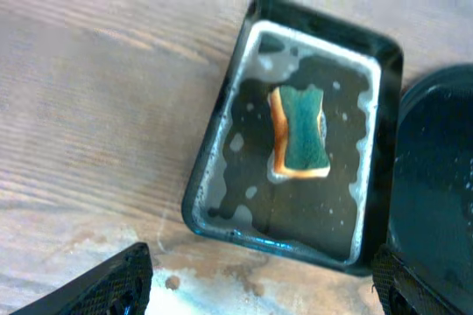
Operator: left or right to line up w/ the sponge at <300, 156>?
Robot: right
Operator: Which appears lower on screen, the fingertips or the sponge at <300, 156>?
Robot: the fingertips
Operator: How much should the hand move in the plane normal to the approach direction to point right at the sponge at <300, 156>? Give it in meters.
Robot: 0.037 m right and 0.048 m down
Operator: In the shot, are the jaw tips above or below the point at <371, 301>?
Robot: above
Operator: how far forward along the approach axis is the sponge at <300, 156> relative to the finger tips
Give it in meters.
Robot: 0.179 m
